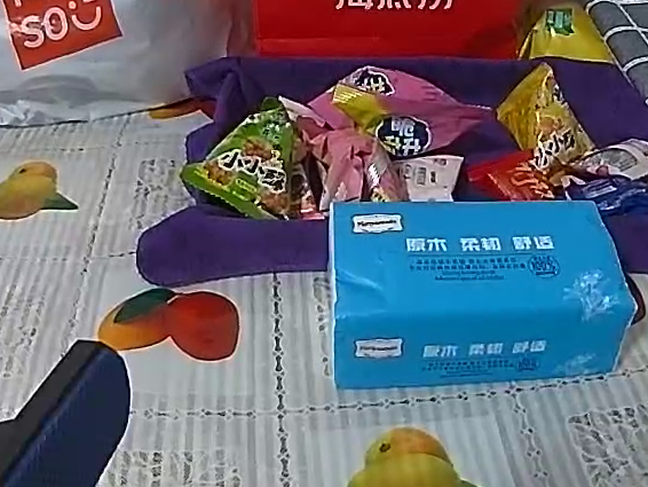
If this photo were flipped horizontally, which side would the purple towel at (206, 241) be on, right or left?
Right.
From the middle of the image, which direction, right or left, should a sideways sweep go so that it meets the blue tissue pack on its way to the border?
Right.
